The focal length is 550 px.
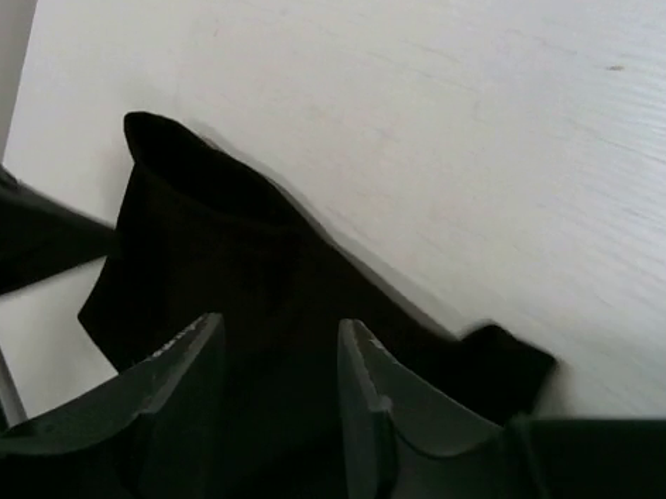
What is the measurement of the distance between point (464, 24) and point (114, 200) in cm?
32.6

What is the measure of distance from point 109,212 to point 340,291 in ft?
0.91

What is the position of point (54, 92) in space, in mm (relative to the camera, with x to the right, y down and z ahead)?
(-295, -167, 574)

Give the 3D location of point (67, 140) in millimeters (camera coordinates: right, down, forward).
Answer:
(-264, -109, 537)

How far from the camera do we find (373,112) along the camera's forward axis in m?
0.27

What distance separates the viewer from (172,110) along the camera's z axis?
0.40m

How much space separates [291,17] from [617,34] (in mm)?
178

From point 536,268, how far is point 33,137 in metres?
0.60

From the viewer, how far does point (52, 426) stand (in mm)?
72

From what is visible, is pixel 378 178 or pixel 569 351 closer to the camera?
pixel 569 351

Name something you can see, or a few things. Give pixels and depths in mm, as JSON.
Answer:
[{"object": "clothing", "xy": [220, 248], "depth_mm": 333}]

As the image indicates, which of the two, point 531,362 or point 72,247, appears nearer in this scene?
point 531,362

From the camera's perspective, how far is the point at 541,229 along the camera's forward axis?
0.20m

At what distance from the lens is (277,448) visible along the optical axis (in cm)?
28.0

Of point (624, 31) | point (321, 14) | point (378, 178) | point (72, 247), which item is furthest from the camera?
point (72, 247)

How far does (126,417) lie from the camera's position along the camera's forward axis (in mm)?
78

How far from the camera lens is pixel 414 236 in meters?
0.24

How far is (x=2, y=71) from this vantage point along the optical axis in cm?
64.9
